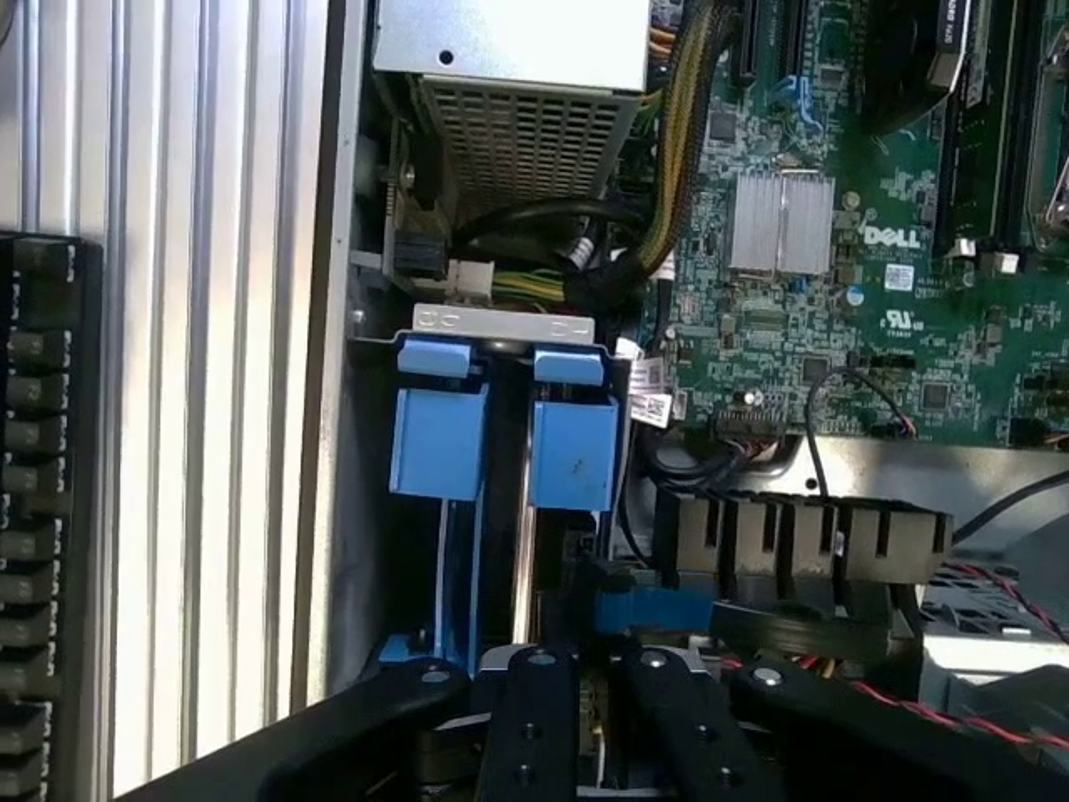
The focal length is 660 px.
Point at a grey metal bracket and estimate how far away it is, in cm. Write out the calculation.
Position in the image: (501, 319)
Edges: (413, 317), (594, 333)
Size in the image = √((594 − 413)² + (333 − 317)²) = 182 px
Real size ≈ 4.5 cm
Distance = focal length × real size / size in the image = 660 × 4.5 / 182 = 16.3 cm
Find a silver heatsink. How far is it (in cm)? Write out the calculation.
Position in the image: (780, 221)
Edges: (732, 218), (831, 226)
Size in the image = √((831 − 732)² + (226 − 218)²) = 99 px
Real size ≈ 4.4 cm
Distance = focal length × real size / size in the image = 660 × 4.4 / 99 = 29.3 cm
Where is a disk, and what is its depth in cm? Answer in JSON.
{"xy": [520, 567], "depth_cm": 17.2}
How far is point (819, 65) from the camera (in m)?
0.296
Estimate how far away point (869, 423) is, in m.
0.305
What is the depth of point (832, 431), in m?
0.306
